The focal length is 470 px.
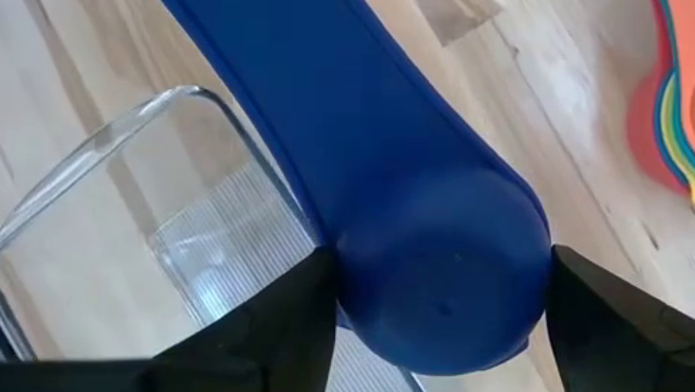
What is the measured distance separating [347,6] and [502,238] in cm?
5.5

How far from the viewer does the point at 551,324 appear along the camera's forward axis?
0.091 m

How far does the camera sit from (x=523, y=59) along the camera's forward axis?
0.262 m

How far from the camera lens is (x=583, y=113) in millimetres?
255

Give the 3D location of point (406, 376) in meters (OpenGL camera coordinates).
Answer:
(0.037, -0.113, -0.293)

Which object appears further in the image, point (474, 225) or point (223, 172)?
point (223, 172)

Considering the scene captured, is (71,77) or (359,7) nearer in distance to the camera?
(359,7)

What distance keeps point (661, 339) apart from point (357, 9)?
7.8cm

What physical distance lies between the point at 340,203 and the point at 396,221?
0.017 meters

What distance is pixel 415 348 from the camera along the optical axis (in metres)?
0.095

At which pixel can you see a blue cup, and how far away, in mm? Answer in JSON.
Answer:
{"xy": [412, 229], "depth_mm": 91}

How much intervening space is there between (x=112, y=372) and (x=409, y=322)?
6.5 cm

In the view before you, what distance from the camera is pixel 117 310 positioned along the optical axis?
13.57 inches

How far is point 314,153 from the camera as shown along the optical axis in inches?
4.07

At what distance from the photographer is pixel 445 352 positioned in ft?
0.309

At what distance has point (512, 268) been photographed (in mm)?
89

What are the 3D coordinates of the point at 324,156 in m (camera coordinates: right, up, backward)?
(-0.005, 0.009, -0.103)

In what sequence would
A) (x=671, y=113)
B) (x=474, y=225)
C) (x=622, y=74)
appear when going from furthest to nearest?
1. (x=622, y=74)
2. (x=671, y=113)
3. (x=474, y=225)
